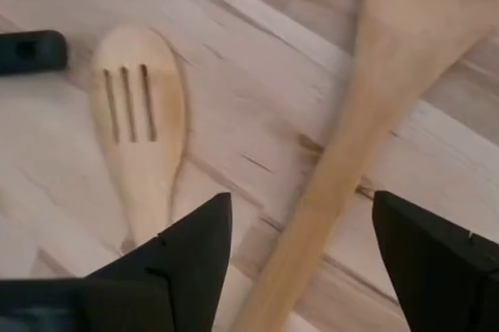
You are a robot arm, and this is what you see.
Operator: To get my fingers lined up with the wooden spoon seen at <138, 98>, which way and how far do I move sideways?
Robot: 0.087 meters to the left
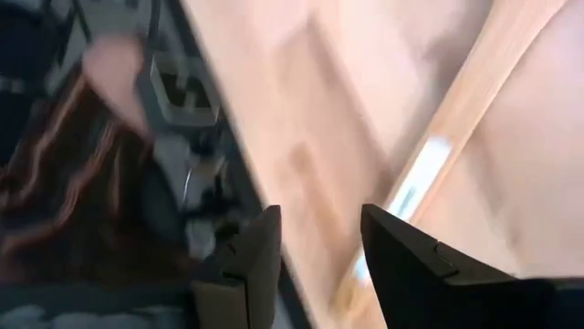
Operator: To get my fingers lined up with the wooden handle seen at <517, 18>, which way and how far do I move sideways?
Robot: 0.087 meters to the right
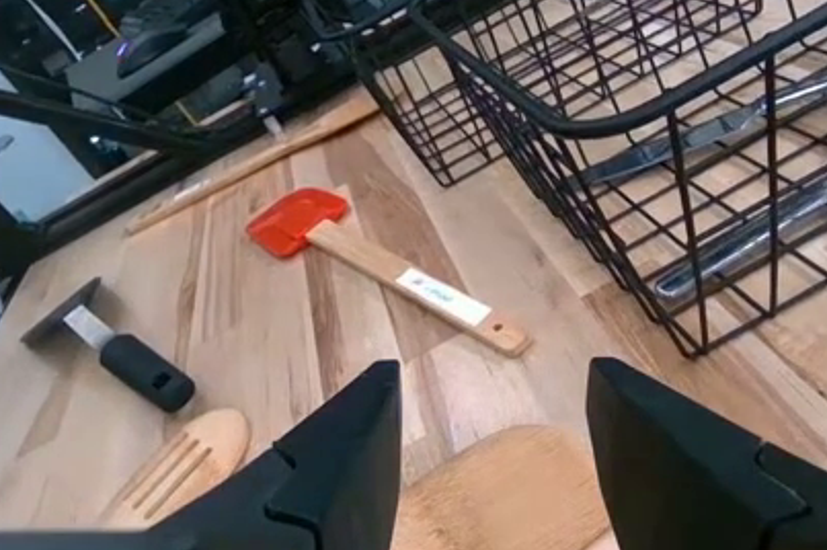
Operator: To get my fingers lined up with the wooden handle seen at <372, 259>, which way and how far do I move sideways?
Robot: 0.056 meters to the left
